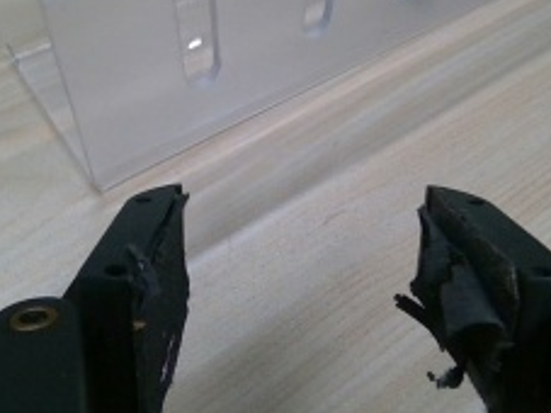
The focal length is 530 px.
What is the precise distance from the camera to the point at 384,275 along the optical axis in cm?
15.9

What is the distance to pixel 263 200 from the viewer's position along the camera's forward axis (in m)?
0.168

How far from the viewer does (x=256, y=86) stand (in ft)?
0.515

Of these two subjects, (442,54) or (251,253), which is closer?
(251,253)

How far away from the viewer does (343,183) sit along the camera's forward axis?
0.175 metres

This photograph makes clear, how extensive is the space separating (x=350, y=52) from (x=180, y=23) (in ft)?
0.258

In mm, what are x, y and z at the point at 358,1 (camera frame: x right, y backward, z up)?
(25, -158, 62)

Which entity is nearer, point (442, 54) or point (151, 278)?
point (151, 278)

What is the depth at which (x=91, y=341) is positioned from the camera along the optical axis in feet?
0.241

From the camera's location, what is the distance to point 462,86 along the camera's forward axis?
20.5 centimetres

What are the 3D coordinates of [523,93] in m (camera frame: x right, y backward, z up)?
(0.097, -0.208, 0.044)

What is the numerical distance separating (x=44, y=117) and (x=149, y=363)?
0.411 feet

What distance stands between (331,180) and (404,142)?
0.108 feet

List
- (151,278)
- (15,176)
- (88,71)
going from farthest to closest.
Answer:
(15,176) > (88,71) > (151,278)

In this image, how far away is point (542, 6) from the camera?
237 mm

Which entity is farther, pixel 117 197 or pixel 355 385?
pixel 117 197

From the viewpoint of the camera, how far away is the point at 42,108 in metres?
0.176

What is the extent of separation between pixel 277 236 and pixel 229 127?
0.039 m

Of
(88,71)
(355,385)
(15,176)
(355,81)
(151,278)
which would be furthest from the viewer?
(355,81)

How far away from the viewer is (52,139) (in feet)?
0.557

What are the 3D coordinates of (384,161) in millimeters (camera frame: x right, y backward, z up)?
(37, -182, 16)
